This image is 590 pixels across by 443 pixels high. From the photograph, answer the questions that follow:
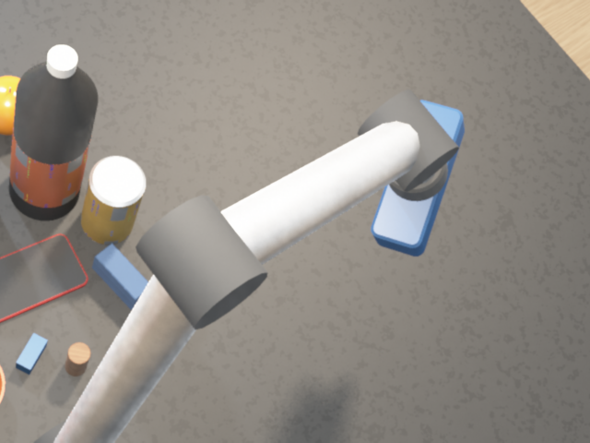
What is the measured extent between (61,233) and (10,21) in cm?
31.3

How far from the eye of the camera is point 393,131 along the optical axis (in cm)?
104.8

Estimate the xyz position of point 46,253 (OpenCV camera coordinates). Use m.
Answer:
(-0.303, 0.039, 1.412)

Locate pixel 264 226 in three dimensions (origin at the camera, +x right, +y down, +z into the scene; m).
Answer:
(-0.023, 0.004, 0.859)

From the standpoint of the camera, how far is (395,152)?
1.03m

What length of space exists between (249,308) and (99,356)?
19.9 centimetres

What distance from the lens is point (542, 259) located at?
1.60 meters

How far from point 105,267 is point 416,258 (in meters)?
0.42

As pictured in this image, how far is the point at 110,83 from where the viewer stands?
154.0 centimetres

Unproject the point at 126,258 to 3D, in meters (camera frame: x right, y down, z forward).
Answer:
(-0.210, 0.047, 1.444)

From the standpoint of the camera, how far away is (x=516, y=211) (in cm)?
161.9

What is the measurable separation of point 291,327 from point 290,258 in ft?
0.31

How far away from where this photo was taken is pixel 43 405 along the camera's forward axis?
1.34 m

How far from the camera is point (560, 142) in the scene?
1687mm

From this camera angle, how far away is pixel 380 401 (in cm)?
145.1

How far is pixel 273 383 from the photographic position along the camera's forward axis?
1426 mm
